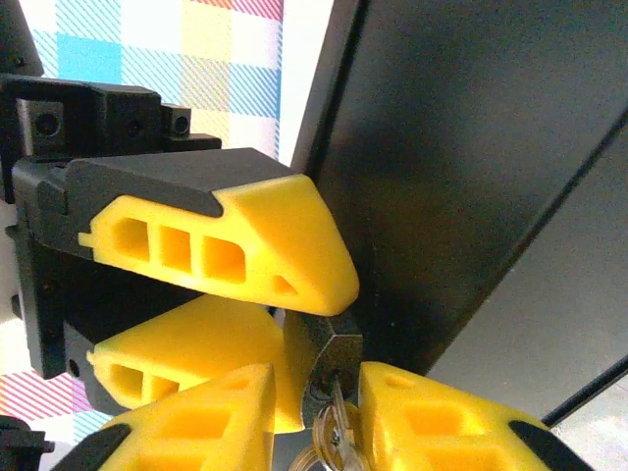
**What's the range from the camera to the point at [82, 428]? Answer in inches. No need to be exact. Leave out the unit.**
26

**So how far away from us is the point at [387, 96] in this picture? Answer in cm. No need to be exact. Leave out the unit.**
9

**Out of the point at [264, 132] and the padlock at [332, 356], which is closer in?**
padlock at [332, 356]

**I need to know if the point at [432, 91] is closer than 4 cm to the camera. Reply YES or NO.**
NO

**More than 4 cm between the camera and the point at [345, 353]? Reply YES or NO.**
YES

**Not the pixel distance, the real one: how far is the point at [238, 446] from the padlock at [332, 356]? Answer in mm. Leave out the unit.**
33

